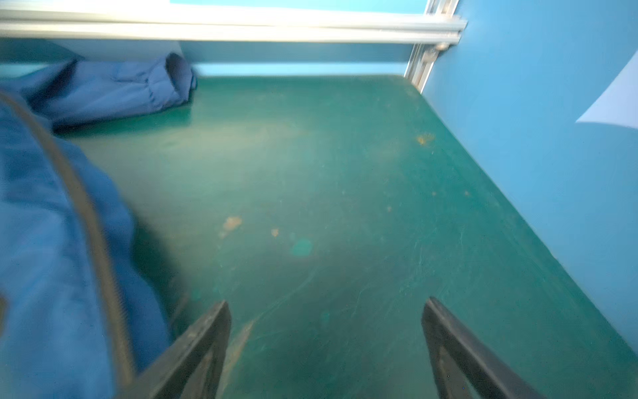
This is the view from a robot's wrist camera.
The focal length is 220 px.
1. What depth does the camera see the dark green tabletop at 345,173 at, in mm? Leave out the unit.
257
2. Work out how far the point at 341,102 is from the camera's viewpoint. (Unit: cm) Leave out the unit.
35.4
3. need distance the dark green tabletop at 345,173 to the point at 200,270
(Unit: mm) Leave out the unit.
165
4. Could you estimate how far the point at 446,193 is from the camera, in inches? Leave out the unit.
9.8
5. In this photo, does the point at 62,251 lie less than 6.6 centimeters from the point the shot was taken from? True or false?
false
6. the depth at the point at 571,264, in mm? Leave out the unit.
219
